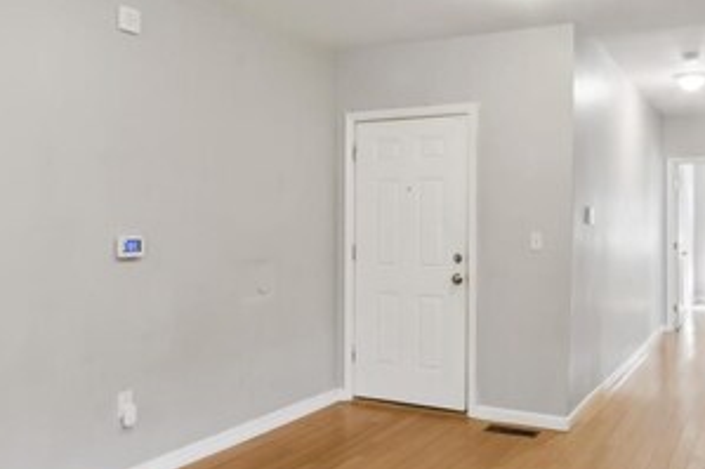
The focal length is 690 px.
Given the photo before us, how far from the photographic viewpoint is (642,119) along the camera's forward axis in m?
6.63

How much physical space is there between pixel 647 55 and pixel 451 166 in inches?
76.2

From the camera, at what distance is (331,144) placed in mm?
5059

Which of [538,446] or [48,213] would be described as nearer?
[48,213]

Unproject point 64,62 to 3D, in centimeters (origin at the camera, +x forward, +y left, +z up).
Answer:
(329, 127, 78)

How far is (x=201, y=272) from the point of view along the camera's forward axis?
4.01m

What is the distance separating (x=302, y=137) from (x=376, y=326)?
1425 millimetres

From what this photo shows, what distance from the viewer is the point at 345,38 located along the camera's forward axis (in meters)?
4.78

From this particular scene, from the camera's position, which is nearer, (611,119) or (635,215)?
(611,119)

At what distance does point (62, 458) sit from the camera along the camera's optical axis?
10.9 ft

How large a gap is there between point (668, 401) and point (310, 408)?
2.57 metres

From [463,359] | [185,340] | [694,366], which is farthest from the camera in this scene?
[694,366]

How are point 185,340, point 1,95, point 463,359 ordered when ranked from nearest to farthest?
point 1,95 < point 185,340 < point 463,359

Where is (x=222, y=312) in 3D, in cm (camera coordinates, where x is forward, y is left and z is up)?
(415, 72, -45)

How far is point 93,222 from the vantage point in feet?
11.3

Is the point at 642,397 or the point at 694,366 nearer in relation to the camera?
the point at 642,397

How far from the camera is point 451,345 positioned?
15.3 feet

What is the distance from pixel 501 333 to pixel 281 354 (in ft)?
4.72

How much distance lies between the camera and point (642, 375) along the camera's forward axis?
5618mm

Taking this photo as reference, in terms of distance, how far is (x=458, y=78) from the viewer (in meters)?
4.59

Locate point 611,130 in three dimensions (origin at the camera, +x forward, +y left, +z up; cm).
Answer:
(533, -211, 84)

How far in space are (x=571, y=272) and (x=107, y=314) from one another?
8.69ft

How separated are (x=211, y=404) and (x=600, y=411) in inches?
100
